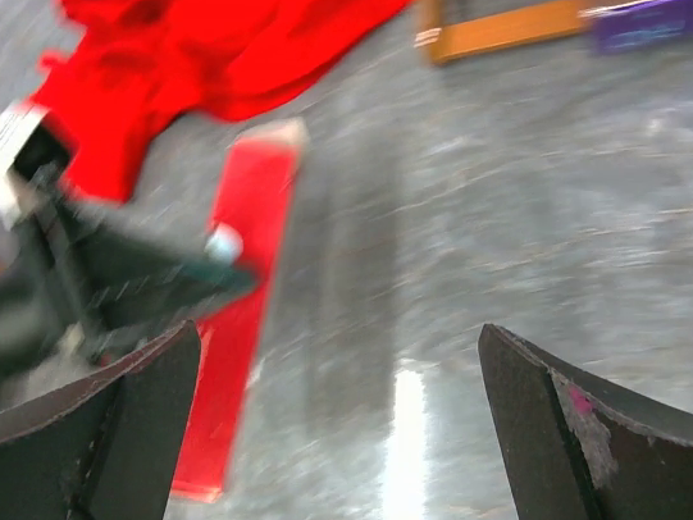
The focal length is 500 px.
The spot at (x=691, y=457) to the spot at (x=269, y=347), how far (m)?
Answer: Roughly 0.335 m.
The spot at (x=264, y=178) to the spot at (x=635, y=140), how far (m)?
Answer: Roughly 0.220 m.
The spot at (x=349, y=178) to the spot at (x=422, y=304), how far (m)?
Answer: Roughly 0.111 m.
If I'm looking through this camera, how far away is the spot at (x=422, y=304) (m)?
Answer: Approximately 0.333 m.
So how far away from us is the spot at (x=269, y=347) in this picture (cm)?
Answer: That's 37.7 cm.
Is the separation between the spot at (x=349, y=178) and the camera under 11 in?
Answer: No.
